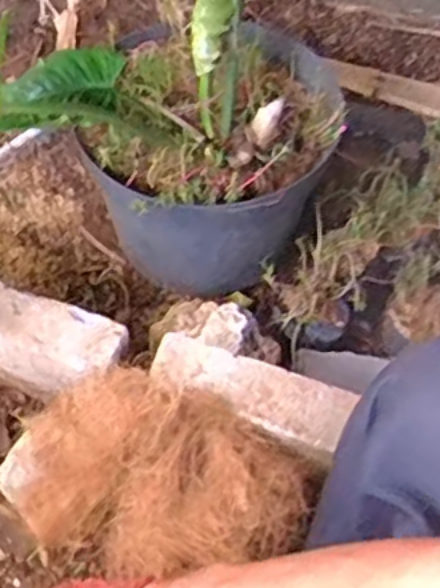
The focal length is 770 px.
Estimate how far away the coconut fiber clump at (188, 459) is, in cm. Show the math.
Edges: (31, 474), (319, 474)
Actual size ~ 31.6 cm
Size in pixels = 319 - 31 = 288 px
Depth = focal length * actual size / size in pixels = 770 * 31.6 / 288 = 84.5 cm
